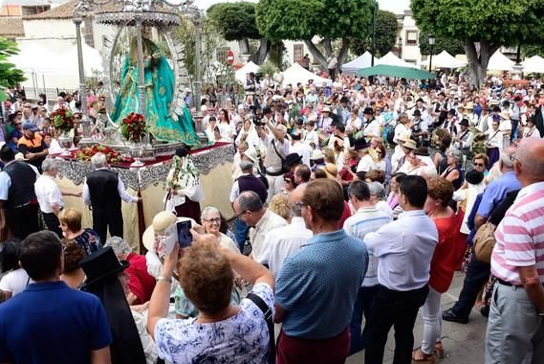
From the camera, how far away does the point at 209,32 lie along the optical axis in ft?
76.9

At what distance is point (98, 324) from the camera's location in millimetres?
2672

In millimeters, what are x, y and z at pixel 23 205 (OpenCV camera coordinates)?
(-3328, 314, 7048)

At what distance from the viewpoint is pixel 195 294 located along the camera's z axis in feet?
6.90

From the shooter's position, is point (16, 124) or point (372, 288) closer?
point (372, 288)

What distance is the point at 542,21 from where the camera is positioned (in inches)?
1207

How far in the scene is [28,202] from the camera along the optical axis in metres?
7.08

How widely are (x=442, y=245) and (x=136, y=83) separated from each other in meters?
6.53

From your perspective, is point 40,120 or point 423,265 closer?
point 423,265

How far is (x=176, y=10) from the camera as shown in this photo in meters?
8.86

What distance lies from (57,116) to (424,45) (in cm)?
4596

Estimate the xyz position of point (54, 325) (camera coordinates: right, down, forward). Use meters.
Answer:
(-1.05, 0.69, 2.54)

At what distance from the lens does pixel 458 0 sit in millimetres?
29311

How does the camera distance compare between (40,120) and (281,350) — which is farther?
(40,120)

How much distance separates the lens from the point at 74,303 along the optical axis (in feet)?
8.52

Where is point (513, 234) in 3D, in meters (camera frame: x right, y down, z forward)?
(1.40, 0.30, 2.96)

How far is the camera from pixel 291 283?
2.79 meters

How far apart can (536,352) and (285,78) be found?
21345 millimetres

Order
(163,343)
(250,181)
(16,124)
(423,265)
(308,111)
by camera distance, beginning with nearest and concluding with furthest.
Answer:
1. (163,343)
2. (423,265)
3. (250,181)
4. (16,124)
5. (308,111)

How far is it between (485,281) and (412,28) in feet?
192

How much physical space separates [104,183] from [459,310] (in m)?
4.53

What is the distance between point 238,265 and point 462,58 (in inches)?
2124

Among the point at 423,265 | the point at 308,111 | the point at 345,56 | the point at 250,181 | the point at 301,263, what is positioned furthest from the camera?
the point at 345,56
